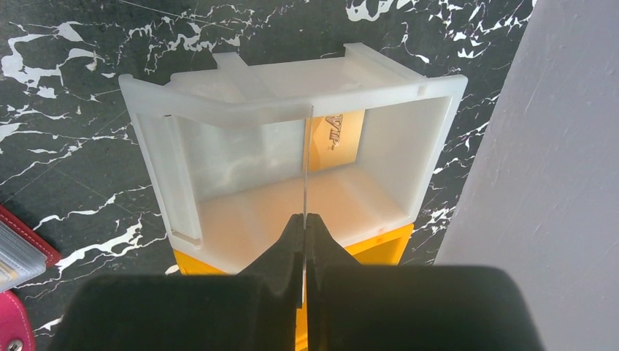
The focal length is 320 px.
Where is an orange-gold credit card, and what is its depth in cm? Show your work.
Pixel: (331, 148)
Opposite edges: (304, 146), (360, 136)
Size in the image = √((360 - 304)² + (146 - 136)²) = 57 px
True size ≈ 4.8 cm
Depth = focal length × true size / size in the image = 320 × 4.8 / 57 = 26.9 cm
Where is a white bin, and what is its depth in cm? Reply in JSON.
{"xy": [220, 121], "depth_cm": 13.6}
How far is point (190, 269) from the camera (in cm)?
22.3
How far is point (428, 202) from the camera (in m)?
0.410
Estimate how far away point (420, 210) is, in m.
0.414
